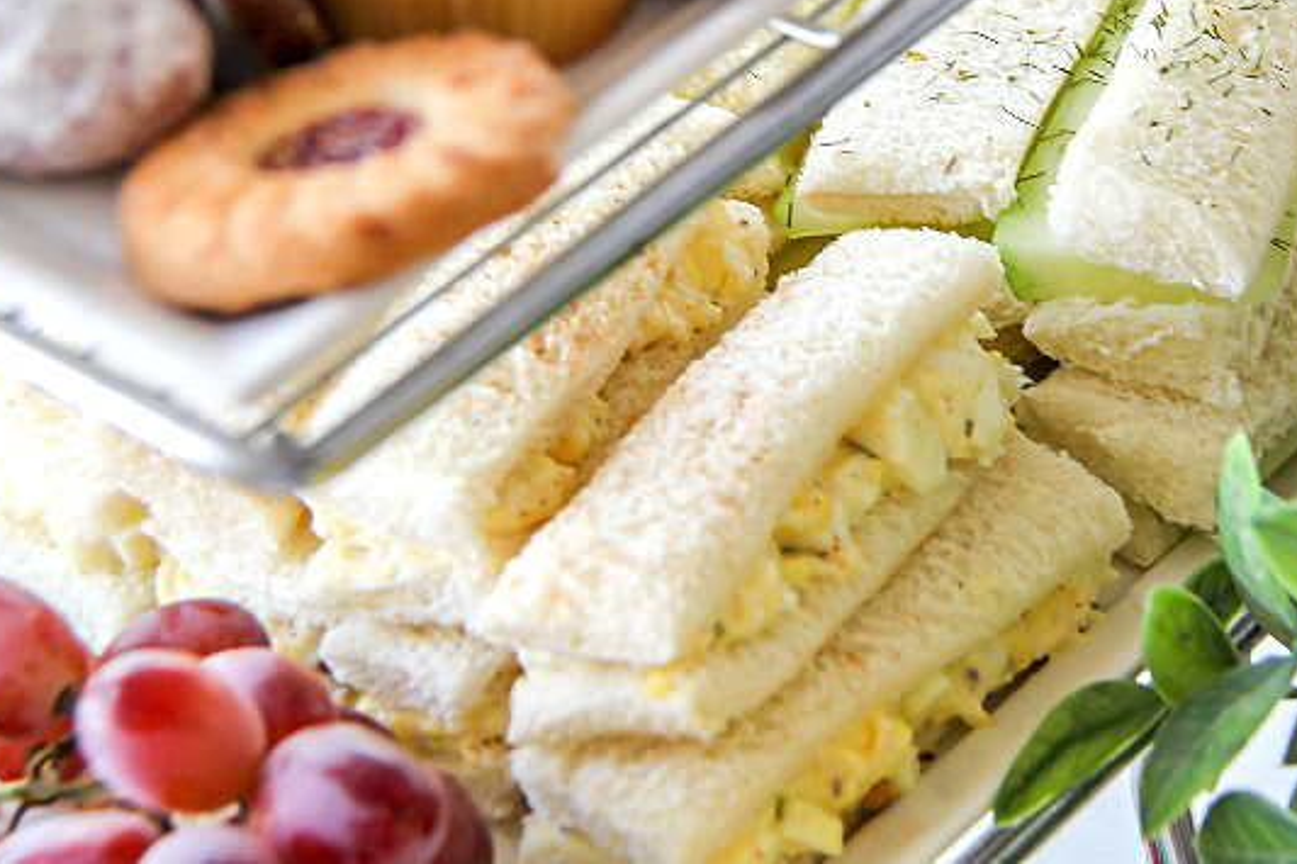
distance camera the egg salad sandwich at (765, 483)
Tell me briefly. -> Close to 383 millimeters.
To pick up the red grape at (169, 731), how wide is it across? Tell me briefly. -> About 18 millimeters across.
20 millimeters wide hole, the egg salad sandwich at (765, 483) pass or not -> No.
